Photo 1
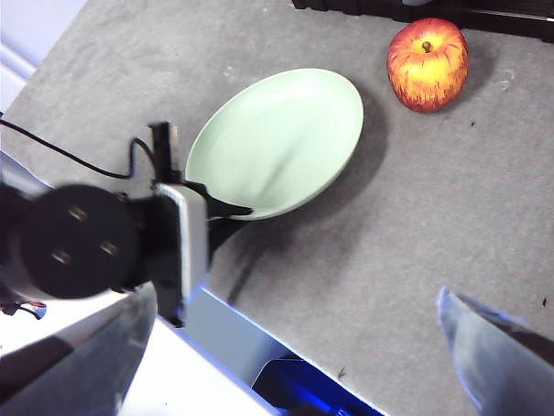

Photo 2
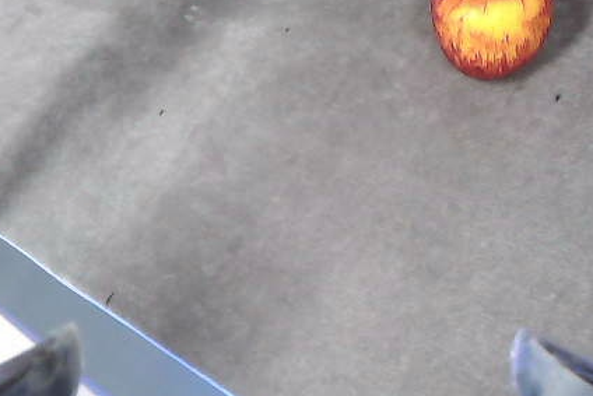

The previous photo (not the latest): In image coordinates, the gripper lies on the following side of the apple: left.
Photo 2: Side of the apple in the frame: right.
